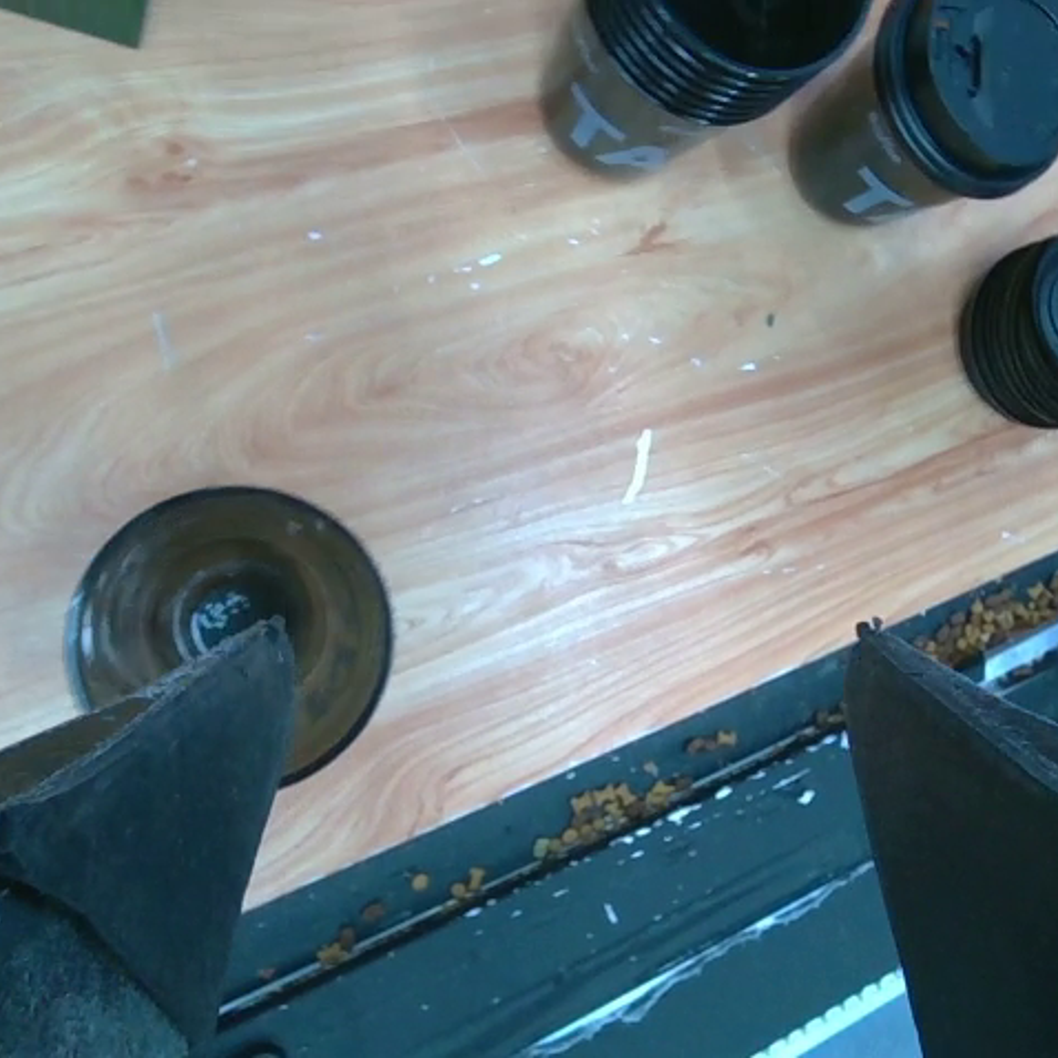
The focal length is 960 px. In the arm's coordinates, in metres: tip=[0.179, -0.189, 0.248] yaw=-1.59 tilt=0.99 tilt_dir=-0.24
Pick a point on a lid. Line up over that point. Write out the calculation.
Lid: at (992, 60)
Where the gripper would land: (375, 613)
Error right in the image: about 0.212 m
Error up in the image: about 0.211 m
Image right, in the arm's axes = (cos(yaw), sin(yaw)) = (cos(-1.59), sin(-1.59)) = (-0.019, -1.000)
Image up, in the arm's axes = (-sin(yaw), cos(yaw)) = (1.000, -0.019)
Move = error right * image right + error up * image up = 0.212 * (-0.019, -1.000) + 0.211 * (1.000, -0.019) = (0.207, -0.216) m
Goal = tip + move = (0.179, -0.189) + (0.207, -0.216) = (0.386, -0.405) m
Distance to move = sqrt(0.207^2 + (-0.216)^2) = 0.299 m
Lined up before moving (within 0.02 m)? 0.299 >= 0.02, so no
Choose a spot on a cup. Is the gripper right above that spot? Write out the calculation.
Cup: at (941, 127)
Where the gripper would land: (375, 613)
Error right in the image: about 0.189 m
Error up in the image: about 0.182 m
Image right, in the arm's axes = (cos(yaw), sin(yaw)) = (cos(-1.59), sin(-1.59)) = (-0.019, -1.000)
Image up, in the arm's axes = (-sin(yaw), cos(yaw)) = (1.000, -0.019)
Move = error right * image right + error up * image up = 0.189 * (-0.019, -1.000) + 0.182 * (1.000, -0.019) = (0.178, -0.192) m
Goal = tip + move = (0.179, -0.189) + (0.178, -0.192) = (0.357, -0.381) m
Distance to move = sqrt(0.178^2 + (-0.192)^2) = 0.262 m
Lined up (within 0.02 m)? 0.262 >= 0.02, so no
